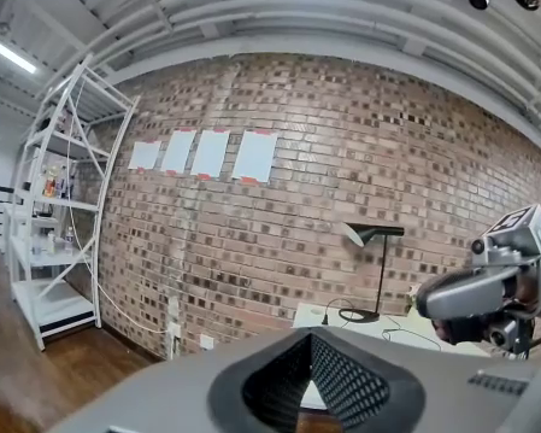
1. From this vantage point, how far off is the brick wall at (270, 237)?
944 millimeters
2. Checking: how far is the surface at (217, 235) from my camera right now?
1012 millimeters
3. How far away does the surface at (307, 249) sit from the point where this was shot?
893 millimeters
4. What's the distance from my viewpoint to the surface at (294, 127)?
1006 millimeters
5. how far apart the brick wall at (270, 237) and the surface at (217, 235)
303 millimeters
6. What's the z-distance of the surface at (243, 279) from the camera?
943 millimeters
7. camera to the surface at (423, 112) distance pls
847 millimeters
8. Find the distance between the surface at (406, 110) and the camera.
874 millimeters
